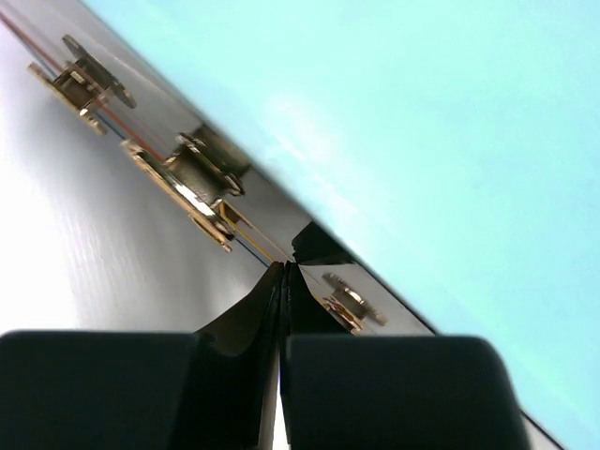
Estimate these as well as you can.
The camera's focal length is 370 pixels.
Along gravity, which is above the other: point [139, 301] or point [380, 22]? point [380, 22]
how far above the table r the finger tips 15.3 cm
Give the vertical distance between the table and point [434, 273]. 23.2 cm
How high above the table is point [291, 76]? 23.2 cm
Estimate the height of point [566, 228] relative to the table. 23.2 cm
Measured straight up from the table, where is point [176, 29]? 23.3 cm
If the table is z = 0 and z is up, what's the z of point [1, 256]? 0.0 cm
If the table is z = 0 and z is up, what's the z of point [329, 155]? 23.2 cm
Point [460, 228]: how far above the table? 23.2 cm
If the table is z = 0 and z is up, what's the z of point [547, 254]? 23.2 cm
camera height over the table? 30.2 cm
